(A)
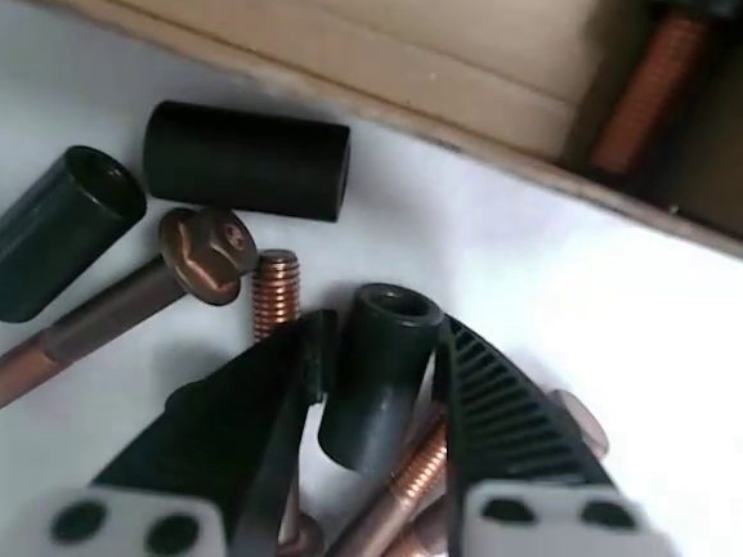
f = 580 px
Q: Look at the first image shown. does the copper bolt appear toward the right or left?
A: Left.
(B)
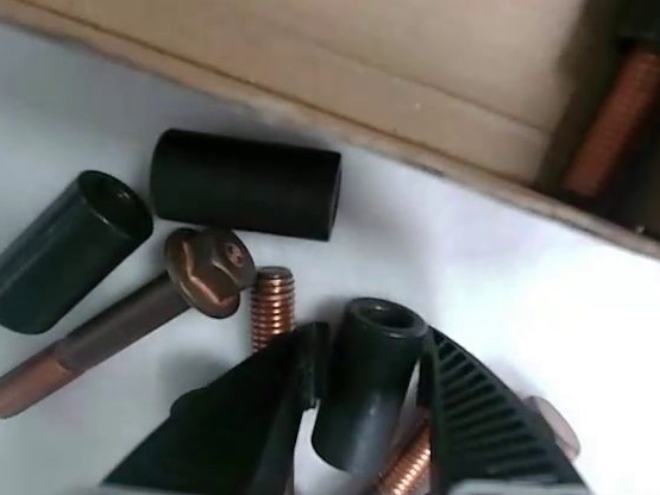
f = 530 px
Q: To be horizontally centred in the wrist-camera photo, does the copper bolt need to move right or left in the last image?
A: Right.
